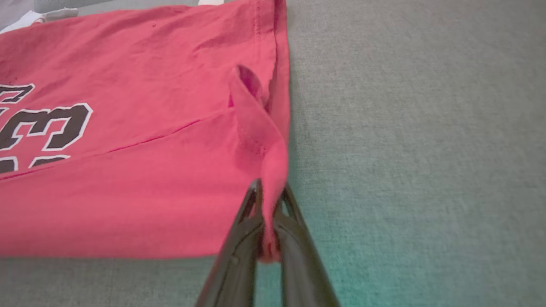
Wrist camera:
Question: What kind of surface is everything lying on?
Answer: It is lying on a flat, grey-green surface with a fine, fabric-like texture.

Question: Find the distance between point (x=211, y=77) and the camera. I need it in centimetres.
Answer: ~17.9cm

Question: Does point (x=158, y=100) lie farther from the camera than point (x=288, y=5)? Write 1 for yes and 0 for no.
Answer: 0

Question: Give me the range from the camera to the spot at (x=419, y=114). I need it in centimetres.
Answer: ~15.9cm

Question: I'm trying to figure out if point (x=281, y=93) or point (x=199, y=269) is closer to the camera. Which?
Answer: point (x=199, y=269)

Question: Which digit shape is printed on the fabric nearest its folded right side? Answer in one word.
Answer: Three

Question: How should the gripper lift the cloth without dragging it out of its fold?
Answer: Pinch the corner and lift slowly

